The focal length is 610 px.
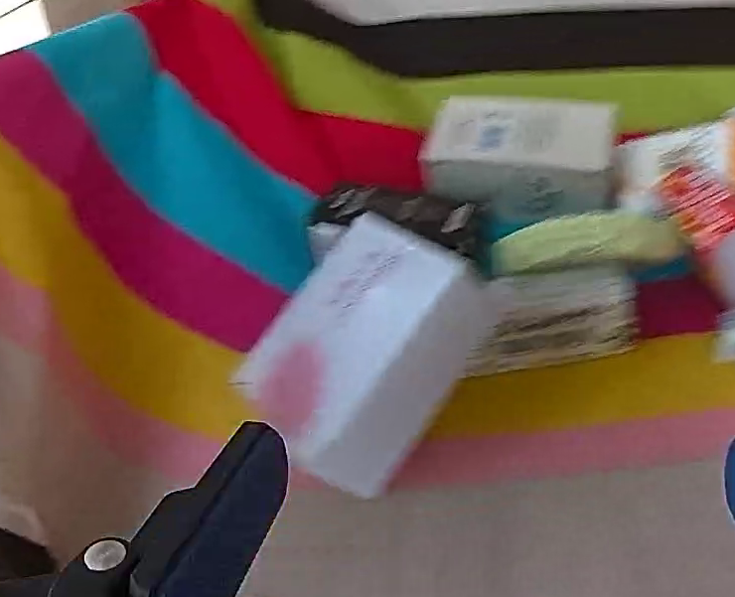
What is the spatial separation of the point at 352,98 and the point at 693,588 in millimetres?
308

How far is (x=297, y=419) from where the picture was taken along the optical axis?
0.202m

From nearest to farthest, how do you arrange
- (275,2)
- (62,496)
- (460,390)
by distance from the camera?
1. (62,496)
2. (460,390)
3. (275,2)

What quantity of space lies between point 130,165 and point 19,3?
190 mm

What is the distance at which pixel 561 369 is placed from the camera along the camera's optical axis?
23.8 cm

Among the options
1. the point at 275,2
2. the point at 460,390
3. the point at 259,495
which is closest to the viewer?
the point at 259,495

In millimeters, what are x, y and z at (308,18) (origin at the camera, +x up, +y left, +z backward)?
(170, 43, -351)

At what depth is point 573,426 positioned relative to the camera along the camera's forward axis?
8.44 inches

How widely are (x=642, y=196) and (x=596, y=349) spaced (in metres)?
0.091

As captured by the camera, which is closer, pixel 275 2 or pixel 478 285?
pixel 478 285

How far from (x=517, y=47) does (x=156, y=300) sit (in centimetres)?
26.2

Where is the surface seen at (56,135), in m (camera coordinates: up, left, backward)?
(0.058, 0.122, -0.208)

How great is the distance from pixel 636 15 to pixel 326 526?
1.095ft

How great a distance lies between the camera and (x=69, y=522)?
0.174 metres

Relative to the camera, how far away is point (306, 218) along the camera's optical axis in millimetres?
301

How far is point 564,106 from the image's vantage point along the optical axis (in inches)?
11.71

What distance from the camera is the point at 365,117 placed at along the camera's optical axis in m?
0.355

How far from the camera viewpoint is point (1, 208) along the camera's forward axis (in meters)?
0.182

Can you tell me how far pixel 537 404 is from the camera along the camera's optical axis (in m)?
0.227

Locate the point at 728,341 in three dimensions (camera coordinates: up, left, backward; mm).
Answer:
(-18, -138, -207)

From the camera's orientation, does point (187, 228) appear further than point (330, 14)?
No

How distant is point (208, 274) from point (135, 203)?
1.74 inches

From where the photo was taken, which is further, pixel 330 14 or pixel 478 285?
pixel 330 14
